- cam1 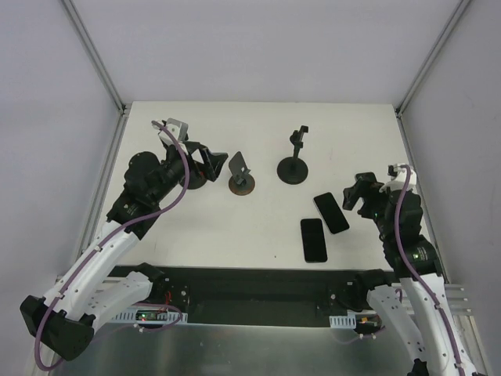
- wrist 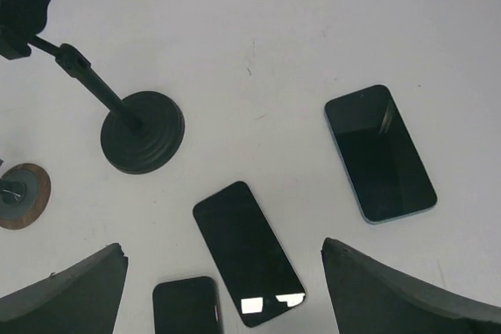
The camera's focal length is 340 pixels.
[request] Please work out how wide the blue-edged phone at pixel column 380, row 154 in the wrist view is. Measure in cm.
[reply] Approximately 6.8 centimetres.
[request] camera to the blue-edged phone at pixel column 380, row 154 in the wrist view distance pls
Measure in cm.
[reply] Approximately 34.3 centimetres.
